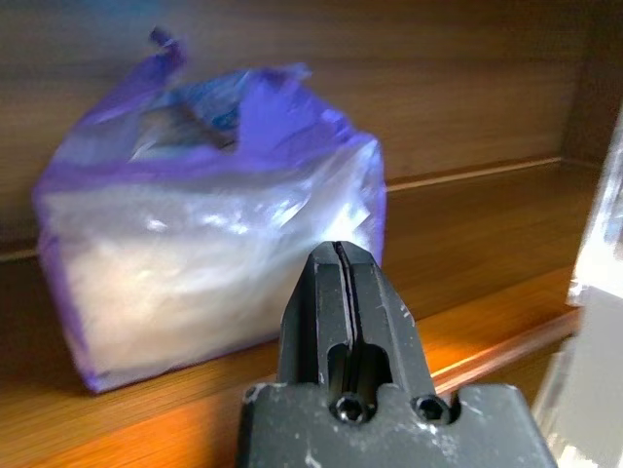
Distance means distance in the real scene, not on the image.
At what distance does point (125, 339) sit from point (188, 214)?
0.142 ft

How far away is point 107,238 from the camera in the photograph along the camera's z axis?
3.93 inches

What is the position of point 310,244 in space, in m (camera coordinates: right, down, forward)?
(-0.001, 0.002, 0.116)

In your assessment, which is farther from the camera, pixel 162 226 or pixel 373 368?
pixel 162 226

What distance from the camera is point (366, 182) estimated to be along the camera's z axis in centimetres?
12.7

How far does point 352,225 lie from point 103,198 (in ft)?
0.236

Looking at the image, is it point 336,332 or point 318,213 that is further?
point 318,213

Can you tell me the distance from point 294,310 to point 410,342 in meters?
0.024

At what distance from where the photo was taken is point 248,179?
0.358ft

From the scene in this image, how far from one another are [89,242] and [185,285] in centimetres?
2.7

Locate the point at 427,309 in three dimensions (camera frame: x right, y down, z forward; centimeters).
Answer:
(4.8, 3.0, 15.9)

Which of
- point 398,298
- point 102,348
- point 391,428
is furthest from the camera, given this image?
point 102,348

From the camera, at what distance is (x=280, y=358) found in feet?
0.237

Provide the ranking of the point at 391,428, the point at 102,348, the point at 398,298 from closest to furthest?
the point at 391,428 < the point at 398,298 < the point at 102,348

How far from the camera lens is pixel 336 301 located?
3.12 inches

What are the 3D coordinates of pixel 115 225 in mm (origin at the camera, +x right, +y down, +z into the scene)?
(-52, -3, 101)

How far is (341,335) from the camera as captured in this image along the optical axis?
0.073m

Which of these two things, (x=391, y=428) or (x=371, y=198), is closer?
(x=391, y=428)

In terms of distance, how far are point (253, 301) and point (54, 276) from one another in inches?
2.12

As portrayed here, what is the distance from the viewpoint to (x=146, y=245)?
100 millimetres

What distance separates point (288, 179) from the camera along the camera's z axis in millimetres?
113

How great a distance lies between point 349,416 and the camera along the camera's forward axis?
0.202 ft

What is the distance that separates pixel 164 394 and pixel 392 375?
75mm
